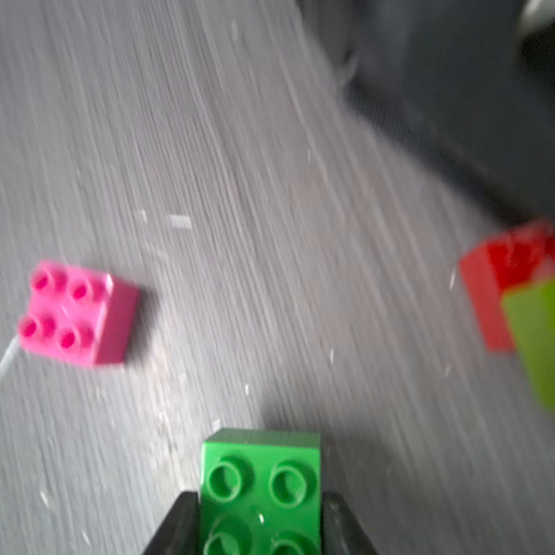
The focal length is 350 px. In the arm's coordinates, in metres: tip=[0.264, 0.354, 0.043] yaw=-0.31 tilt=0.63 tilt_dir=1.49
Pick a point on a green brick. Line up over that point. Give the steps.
Green brick: at (261, 476)
Spot straight below the gripper: (273, 508)
Gap right in the image ≈ -0.001 m
Gap up in the image ≈ 0.010 m
Image right, in the arm's axes = (cos(yaw), sin(yaw)) = (cos(-0.31), sin(-0.31)) = (0.952, -0.305)
Image up, in the arm's axes = (-sin(yaw), cos(yaw)) = (0.305, 0.952)
Move = gap right × image right + gap up × image up = -0.001 × (0.952, -0.305) + 0.010 × (0.305, 0.952) = (0.002, 0.010) m
Target = tip + move = (0.264, 0.354) + (0.002, 0.010) = (0.266, 0.364) m
Length of the move = √(0.002² + 0.010²) = 0.010 m
Already lined up (within 0.02 m)? 0.010 < 0.02, so yes
